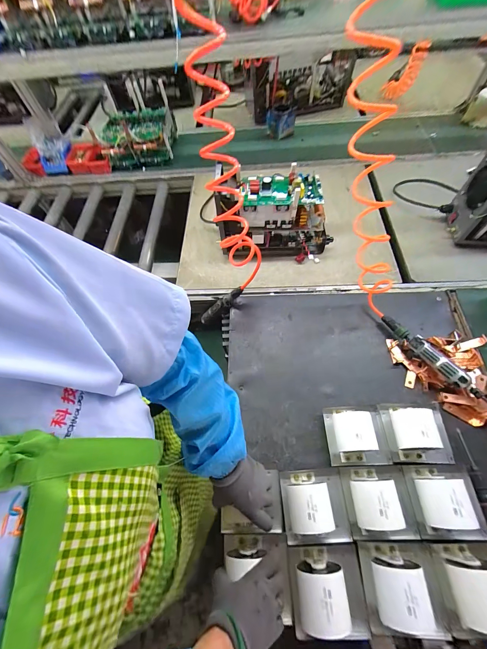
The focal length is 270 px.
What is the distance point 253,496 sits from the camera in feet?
1.48

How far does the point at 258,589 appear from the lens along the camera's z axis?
1.284ft

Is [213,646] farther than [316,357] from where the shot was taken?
No

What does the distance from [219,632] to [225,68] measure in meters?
1.91

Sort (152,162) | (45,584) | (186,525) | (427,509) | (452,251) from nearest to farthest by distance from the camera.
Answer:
1. (45,584)
2. (427,509)
3. (186,525)
4. (452,251)
5. (152,162)

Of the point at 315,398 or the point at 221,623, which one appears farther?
the point at 315,398

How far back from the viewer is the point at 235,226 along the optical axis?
78.3cm

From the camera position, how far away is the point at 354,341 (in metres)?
0.72

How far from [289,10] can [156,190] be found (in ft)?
2.40

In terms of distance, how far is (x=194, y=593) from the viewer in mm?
1041

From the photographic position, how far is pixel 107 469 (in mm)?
196

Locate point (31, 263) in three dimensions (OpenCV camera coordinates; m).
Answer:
(-0.131, -0.038, 0.165)

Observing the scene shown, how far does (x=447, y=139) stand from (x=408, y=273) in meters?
0.77

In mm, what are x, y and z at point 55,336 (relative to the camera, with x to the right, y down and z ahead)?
(-119, 7, 169)

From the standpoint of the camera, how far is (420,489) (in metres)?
0.48

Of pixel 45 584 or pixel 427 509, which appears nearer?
pixel 45 584

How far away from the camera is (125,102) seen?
1471mm

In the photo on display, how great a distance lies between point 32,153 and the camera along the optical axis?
1221 mm

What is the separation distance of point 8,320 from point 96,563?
0.17 meters

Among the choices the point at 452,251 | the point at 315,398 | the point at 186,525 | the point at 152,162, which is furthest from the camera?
the point at 152,162

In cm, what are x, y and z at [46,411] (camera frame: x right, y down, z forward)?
(-12.2, 5.3, 16.4)

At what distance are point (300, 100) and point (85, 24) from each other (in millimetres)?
909

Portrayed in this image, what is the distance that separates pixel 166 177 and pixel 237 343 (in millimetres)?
900
